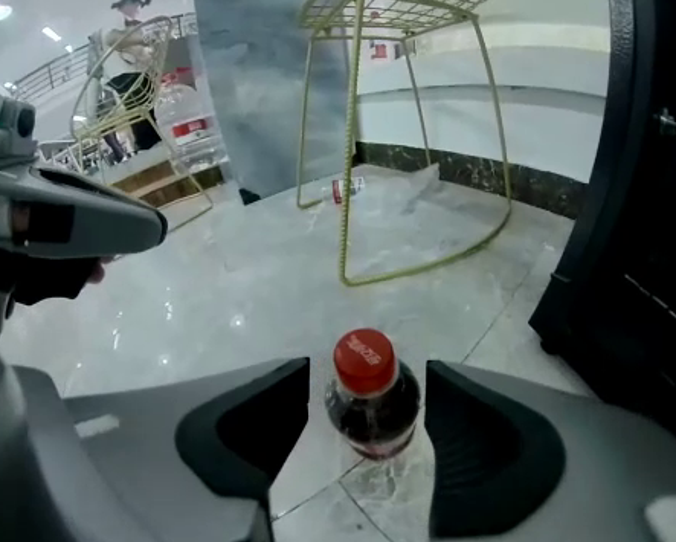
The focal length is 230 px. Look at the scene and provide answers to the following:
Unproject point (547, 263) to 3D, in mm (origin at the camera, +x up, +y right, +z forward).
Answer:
(6, 370, 314)

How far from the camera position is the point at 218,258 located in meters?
0.52

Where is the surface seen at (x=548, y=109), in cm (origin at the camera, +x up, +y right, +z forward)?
(35.5, 46.0, 31.1)

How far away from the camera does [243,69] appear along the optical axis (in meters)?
0.56

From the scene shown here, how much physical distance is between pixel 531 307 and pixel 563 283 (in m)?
0.12

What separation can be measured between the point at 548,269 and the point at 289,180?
82.0cm

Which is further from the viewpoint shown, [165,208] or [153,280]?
[165,208]

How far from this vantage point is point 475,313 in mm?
285

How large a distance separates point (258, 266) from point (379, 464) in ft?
1.30

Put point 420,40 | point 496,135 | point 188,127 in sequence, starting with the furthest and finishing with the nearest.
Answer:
point 188,127
point 420,40
point 496,135

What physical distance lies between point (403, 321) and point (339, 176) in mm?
718

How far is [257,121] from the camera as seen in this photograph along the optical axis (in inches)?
26.00

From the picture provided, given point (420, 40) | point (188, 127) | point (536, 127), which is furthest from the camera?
point (188, 127)

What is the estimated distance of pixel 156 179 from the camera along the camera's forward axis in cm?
118.0

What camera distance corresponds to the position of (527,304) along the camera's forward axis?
27.0cm

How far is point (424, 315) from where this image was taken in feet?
1.00

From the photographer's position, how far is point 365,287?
0.37 m

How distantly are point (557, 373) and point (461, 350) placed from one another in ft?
0.40

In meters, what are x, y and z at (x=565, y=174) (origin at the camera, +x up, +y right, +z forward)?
(0.214, 0.518, 0.352)

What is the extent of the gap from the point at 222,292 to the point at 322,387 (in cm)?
27.8

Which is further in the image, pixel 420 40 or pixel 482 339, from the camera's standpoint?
pixel 420 40

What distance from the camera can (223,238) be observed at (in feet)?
1.97

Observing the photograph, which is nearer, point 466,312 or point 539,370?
point 539,370
